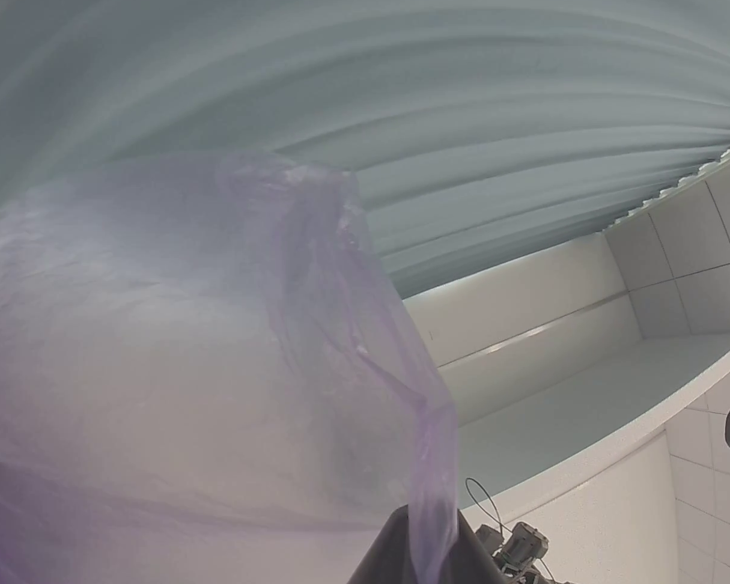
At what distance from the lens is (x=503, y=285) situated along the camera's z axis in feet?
6.744

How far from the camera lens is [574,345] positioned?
6.435 feet

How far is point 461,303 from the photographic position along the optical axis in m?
2.080

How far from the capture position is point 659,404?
2.808 ft

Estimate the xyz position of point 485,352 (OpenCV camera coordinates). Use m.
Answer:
(0.854, 0.420, 2.083)

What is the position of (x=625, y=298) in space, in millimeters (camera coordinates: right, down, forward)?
(2016, -25, 1927)

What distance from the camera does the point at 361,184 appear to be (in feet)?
2.402

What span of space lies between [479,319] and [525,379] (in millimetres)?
571

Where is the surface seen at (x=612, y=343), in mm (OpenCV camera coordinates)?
(1834, 331, 1850)

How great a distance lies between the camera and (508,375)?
2018mm

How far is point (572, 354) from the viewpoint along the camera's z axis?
1.950m

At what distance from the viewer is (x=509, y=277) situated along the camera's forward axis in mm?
2041

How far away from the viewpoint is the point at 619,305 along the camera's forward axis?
1933 mm
